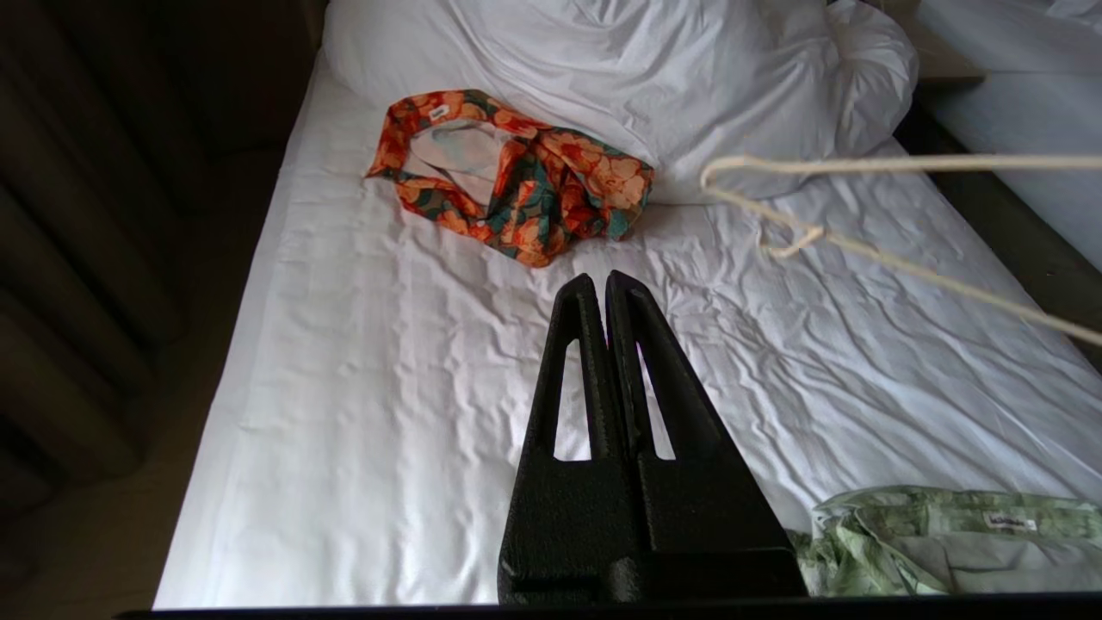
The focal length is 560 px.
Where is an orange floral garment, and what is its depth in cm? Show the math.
Pixel: (572, 186)
Endpoints: (479, 240), (534, 120)
Apparent span = √((534 - 479)² + (240 - 120)²) = 132 px
Actual span ≈ 20.0 cm
Depth = focal length × actual span / apparent span = 560 × 20.0 / 132 = 84.8 cm
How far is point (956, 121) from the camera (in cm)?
157.0
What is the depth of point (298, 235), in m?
0.828
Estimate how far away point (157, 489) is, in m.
1.141
